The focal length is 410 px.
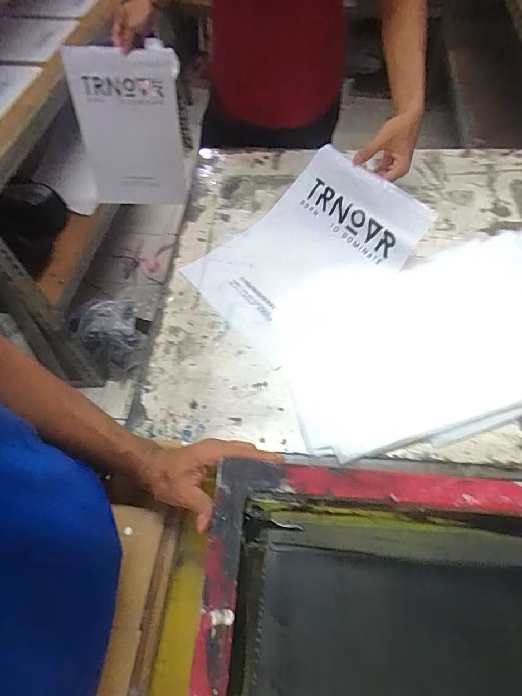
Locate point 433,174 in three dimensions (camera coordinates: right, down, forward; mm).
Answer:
(324, -325, 775)

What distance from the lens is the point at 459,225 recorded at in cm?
69.9

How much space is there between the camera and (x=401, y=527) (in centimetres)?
42.0

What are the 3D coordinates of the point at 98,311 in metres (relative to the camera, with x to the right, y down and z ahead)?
(-0.522, -0.117, 1.366)

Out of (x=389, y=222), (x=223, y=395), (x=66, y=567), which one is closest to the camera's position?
(x=66, y=567)

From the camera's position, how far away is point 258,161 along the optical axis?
0.820 metres

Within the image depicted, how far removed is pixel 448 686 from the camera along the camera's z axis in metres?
0.349

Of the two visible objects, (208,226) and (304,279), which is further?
(208,226)

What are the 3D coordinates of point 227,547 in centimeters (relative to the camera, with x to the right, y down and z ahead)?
(-3.1, 18.5, 38.0)

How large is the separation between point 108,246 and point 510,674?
68.51 inches

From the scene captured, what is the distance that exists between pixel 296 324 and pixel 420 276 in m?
0.202

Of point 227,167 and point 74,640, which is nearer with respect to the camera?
point 74,640

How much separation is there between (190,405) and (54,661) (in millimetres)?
310

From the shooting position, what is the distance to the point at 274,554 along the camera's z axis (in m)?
0.404

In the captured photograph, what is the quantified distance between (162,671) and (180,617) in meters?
0.049

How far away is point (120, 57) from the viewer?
93.5 centimetres

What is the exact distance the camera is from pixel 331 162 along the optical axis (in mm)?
705

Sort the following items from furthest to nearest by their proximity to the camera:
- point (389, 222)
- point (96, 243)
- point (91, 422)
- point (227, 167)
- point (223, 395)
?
1. point (96, 243)
2. point (227, 167)
3. point (389, 222)
4. point (223, 395)
5. point (91, 422)

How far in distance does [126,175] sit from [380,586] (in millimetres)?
1073

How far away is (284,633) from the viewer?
36.8 cm

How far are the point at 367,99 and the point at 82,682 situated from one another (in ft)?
8.121

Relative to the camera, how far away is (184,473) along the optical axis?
437mm

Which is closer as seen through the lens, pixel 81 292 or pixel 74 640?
pixel 74 640
